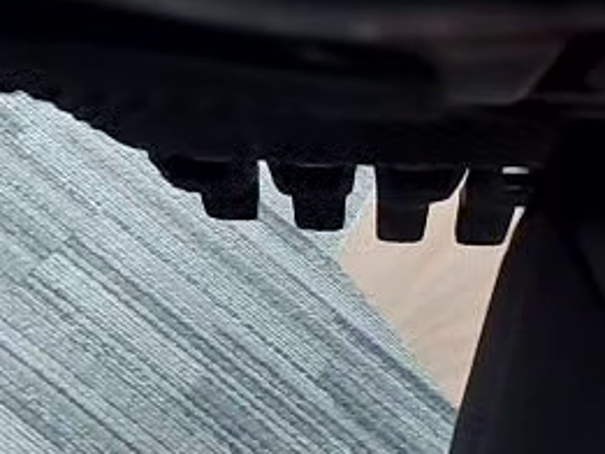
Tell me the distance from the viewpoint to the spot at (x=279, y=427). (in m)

0.554m

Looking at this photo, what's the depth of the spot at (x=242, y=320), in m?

0.582m

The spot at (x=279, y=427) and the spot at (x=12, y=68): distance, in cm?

52.1cm

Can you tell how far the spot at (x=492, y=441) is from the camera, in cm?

6.0cm

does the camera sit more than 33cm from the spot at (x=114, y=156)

yes

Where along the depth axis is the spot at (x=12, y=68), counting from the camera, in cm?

6.4cm

